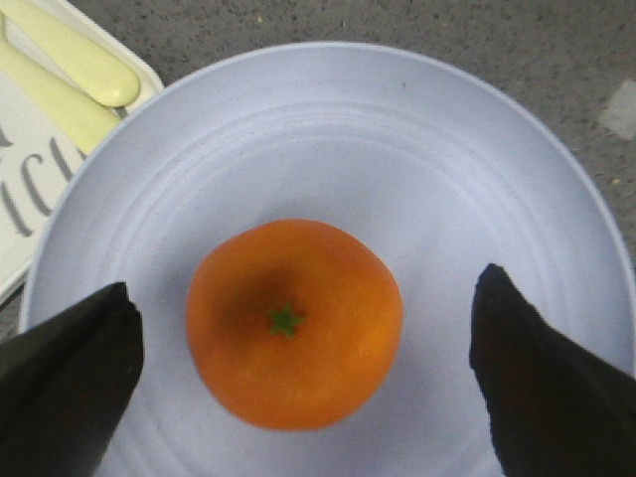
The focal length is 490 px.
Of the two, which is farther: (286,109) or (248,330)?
(286,109)

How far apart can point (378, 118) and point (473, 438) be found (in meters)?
0.137

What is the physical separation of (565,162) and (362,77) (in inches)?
3.59

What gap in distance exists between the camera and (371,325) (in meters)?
0.147

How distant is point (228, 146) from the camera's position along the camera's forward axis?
21.8 centimetres

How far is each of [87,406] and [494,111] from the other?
185 mm

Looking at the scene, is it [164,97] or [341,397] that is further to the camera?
[164,97]

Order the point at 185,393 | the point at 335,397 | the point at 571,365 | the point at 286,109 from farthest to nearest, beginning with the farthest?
1. the point at 286,109
2. the point at 185,393
3. the point at 335,397
4. the point at 571,365

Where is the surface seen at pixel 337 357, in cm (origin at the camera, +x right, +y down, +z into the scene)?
(0.5, 4.1, 14.4)

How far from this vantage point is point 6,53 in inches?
9.38

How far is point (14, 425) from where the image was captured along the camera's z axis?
6.3 centimetres

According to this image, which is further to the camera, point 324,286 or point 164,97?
point 164,97

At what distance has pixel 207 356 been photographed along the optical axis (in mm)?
150

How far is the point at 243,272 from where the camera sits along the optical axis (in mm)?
151

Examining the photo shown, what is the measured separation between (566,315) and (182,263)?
6.29 inches

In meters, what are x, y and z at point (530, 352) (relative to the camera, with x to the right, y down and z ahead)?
(0.036, 0.023, 0.084)

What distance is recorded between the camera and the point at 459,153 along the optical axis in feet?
0.709

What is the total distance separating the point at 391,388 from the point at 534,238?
3.38 inches

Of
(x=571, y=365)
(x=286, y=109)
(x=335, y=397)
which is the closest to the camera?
(x=571, y=365)

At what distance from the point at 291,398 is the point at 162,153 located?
0.386 feet

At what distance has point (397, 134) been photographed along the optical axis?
22.0 cm

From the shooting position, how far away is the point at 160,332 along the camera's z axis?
0.203 meters

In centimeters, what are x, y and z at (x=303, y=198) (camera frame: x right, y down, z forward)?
(-0.7, -0.8, 22.1)
